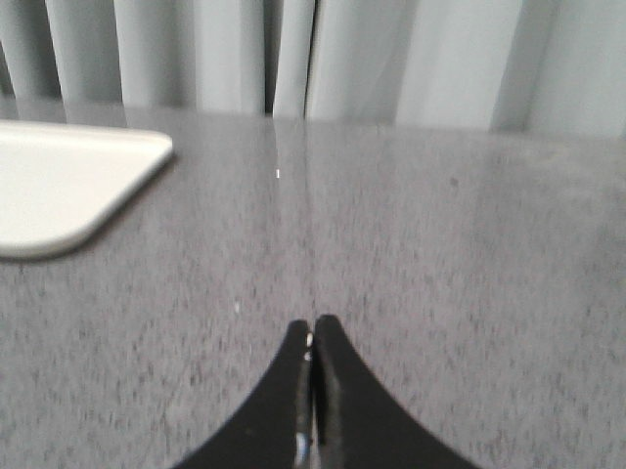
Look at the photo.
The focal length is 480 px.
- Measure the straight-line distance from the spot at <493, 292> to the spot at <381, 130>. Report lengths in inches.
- 13.2 inches
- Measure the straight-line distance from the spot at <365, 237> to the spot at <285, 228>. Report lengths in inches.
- 2.3 inches
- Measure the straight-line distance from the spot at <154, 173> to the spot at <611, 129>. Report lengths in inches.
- 21.1 inches
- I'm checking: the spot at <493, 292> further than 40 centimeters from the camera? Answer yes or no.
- no
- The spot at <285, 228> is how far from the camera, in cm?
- 34.4 centimeters
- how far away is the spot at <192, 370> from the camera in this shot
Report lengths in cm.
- 21.7 centimeters
